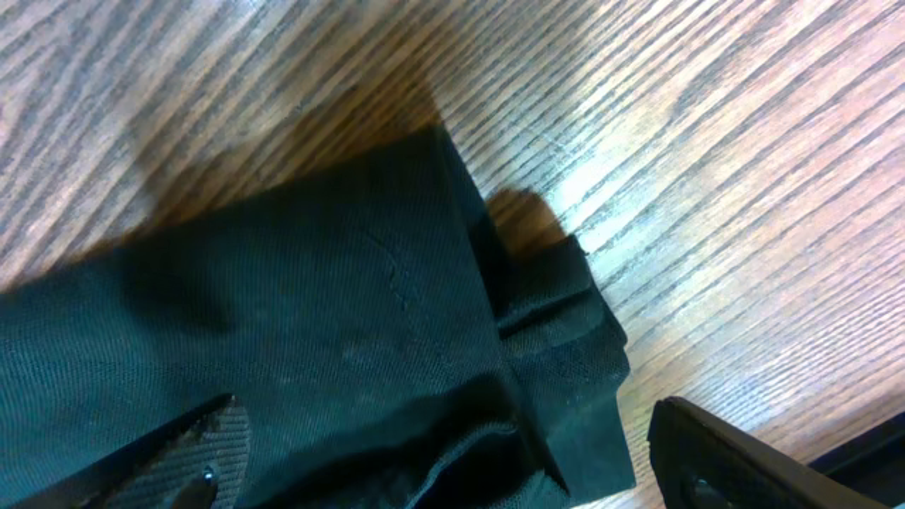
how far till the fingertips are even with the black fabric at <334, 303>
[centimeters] 2.0 centimetres.
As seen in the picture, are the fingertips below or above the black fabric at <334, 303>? The fingertips appear below the black fabric at <334, 303> in the picture.
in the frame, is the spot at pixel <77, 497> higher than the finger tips No.
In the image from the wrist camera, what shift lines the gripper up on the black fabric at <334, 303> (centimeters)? You'd go 2.6 centimetres left and 1.6 centimetres up.
